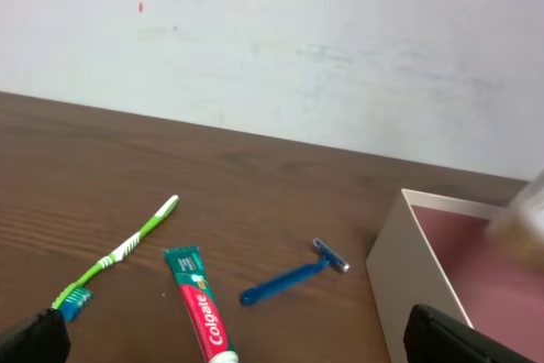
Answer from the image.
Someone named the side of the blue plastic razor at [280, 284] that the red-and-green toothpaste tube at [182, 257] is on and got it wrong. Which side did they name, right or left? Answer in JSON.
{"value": "right"}
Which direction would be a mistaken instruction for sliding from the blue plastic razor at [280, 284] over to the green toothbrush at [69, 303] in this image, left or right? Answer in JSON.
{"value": "right"}
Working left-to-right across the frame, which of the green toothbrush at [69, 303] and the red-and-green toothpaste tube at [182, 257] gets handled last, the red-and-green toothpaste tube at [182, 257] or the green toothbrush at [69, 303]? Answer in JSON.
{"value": "the red-and-green toothpaste tube"}
